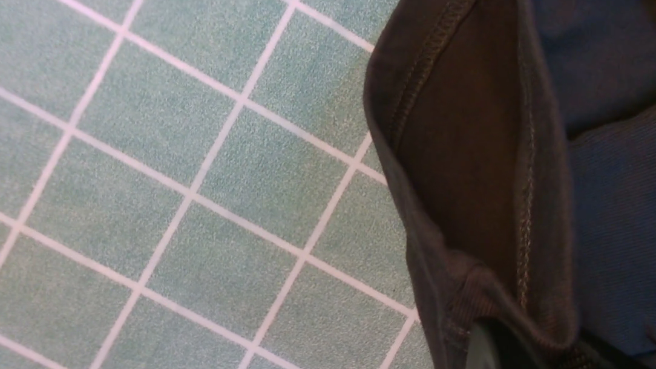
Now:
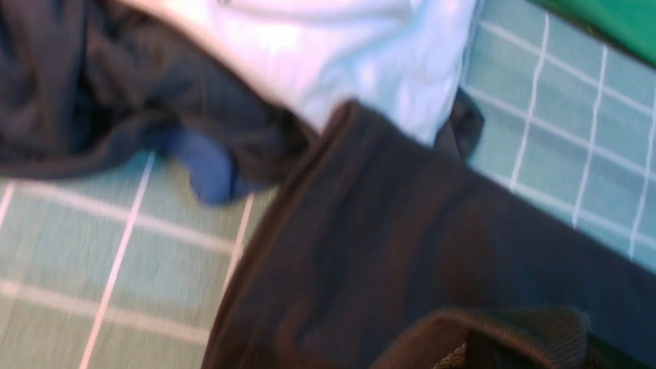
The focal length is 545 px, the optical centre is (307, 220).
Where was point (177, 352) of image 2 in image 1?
out of view
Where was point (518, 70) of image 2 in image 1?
out of view
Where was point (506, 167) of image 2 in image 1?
out of view
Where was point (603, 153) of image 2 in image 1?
out of view
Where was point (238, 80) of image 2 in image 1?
out of view
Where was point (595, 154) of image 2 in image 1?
out of view
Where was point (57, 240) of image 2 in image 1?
out of view
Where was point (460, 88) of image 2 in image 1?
out of view
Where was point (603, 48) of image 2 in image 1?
out of view
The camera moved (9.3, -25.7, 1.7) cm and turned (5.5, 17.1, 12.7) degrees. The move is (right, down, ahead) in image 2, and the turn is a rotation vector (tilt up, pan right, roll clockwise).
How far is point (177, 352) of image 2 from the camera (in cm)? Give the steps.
Match in image 1: out of view, so can't triangulate
Depth: about 23.4 cm
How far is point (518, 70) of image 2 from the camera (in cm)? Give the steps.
Match in image 1: out of view, so can't triangulate
Depth: about 31.2 cm
